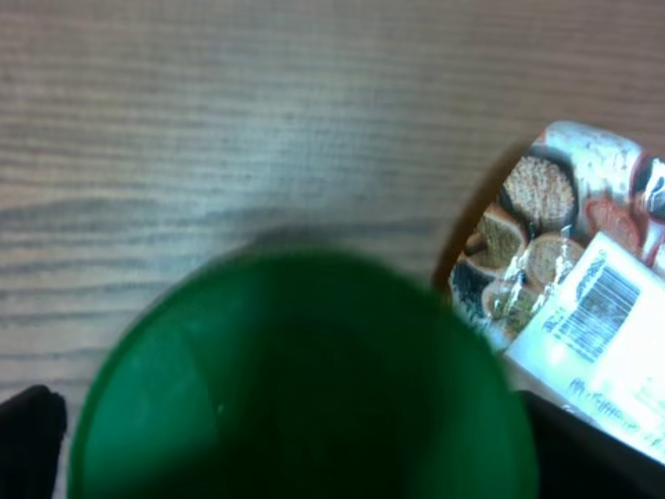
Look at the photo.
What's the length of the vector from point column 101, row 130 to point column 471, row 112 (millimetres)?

119

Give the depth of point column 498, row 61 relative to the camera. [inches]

5.9

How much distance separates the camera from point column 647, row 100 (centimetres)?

15.8

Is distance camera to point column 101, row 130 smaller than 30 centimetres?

Yes

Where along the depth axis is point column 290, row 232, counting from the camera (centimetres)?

14.4

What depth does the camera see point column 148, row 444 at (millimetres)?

58

